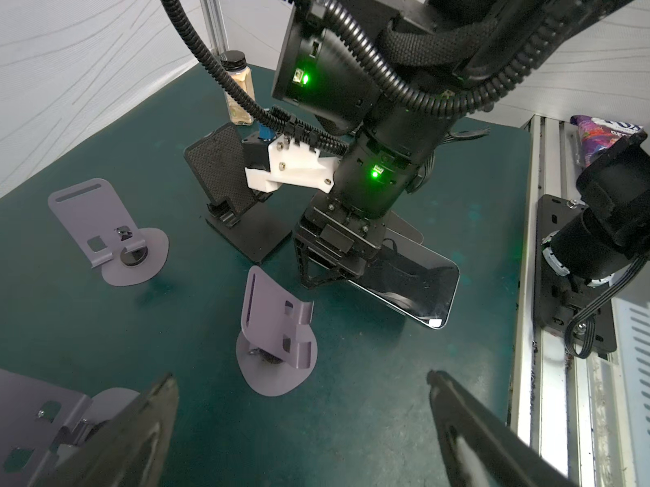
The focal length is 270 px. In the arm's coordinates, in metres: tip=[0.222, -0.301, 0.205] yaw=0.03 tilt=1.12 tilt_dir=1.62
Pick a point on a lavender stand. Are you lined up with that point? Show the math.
Lavender stand: pixel (280, 337)
Going straight down, the gripper lands at: (306, 431)
Gap right in the image ≈ -0.020 m
Gap up in the image ≈ 0.058 m
Image right, in the arm's axes = (cos(yaw), sin(yaw)) = (cos(0.03), sin(0.03)) = (1.000, 0.030)
Image up, in the arm's axes = (-sin(yaw), cos(yaw)) = (-0.030, 1.000)
Move = gap right × image right + gap up × image up = -0.020 × (1.000, 0.030) + 0.058 × (-0.030, 1.000) = (-0.022, 0.057) m
New position = tip + move = (0.222, -0.301) + (-0.022, 0.057) = (0.200, -0.244) m
Distance to move = √((-0.022)² + 0.057²) = 0.061 m
Lined up (within 0.02 m)? 0.061 ≥ 0.02, so no
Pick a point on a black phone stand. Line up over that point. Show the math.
Black phone stand: pixel (229, 198)
Going straight down, the gripper lands at: (306, 431)
Gap right in the image ≈ -0.087 m
Gap up in the image ≈ 0.214 m
Image right, in the arm's axes = (cos(yaw), sin(yaw)) = (cos(0.03), sin(0.03)) = (1.000, 0.030)
Image up, in the arm's axes = (-sin(yaw), cos(yaw)) = (-0.030, 1.000)
Move = gap right × image right + gap up × image up = -0.087 × (1.000, 0.030) + 0.214 × (-0.030, 1.000) = (-0.093, 0.211) m
New position = tip + move = (0.222, -0.301) + (-0.093, 0.211) = (0.129, -0.090) m
Distance to move = √((-0.093)² + 0.211²) = 0.231 m
Lined up to begin with (within 0.02 m)? 0.231 ≥ 0.02, so no
